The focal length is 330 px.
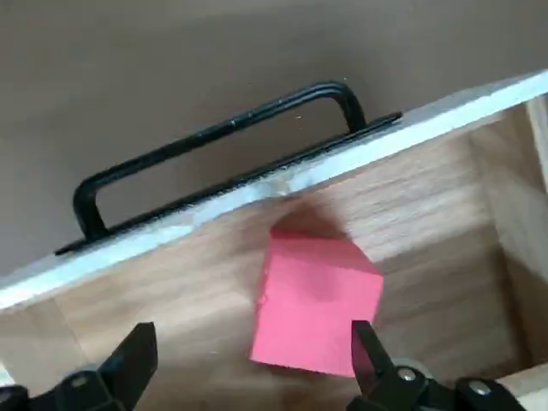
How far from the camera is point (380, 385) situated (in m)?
0.092

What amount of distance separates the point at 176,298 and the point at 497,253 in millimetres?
232

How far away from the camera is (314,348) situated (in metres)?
0.175

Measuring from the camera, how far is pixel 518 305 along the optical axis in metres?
0.245

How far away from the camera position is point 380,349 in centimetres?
11.2

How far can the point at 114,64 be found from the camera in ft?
1.010

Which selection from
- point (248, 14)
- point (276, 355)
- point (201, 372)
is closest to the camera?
point (276, 355)

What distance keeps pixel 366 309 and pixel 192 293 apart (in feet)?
0.405

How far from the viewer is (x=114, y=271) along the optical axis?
229mm

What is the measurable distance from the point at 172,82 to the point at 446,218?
10.43 inches

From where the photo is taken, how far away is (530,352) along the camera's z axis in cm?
25.7

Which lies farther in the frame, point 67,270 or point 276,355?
point 276,355

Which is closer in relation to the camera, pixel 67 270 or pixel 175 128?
pixel 67 270

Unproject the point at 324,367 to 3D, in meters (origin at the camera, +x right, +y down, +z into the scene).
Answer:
(0.026, 0.086, 0.177)

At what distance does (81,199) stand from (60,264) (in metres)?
0.039

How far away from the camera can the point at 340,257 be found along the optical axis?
189 millimetres

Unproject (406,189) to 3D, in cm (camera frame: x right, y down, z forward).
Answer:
(8.9, -1.2, 22.4)

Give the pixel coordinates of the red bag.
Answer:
(312,296)
